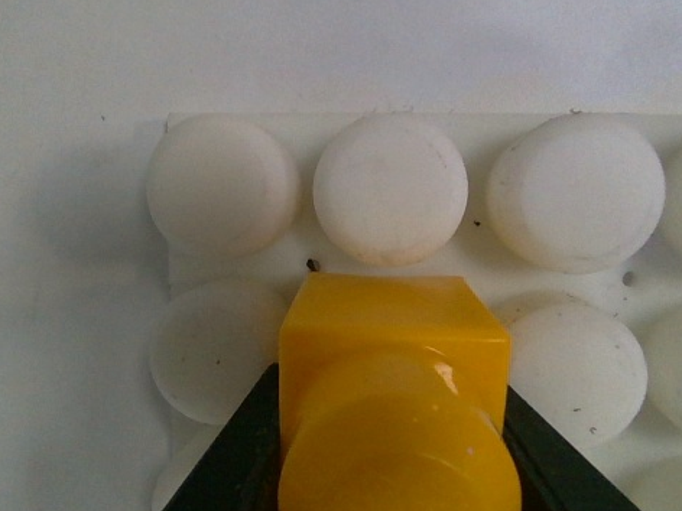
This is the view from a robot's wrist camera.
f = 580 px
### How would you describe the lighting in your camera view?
The lighting is soft and a little dim, with gentle shadows on the left.

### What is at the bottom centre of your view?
It is a glossy yellow, block-like object with a rounded part facing the camera.

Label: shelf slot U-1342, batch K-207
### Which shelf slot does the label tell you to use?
U-1342

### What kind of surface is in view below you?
A plain white surface

### distance from camera to the spot at pixel (568, 260) in inches? Leave out the unit.
4.0

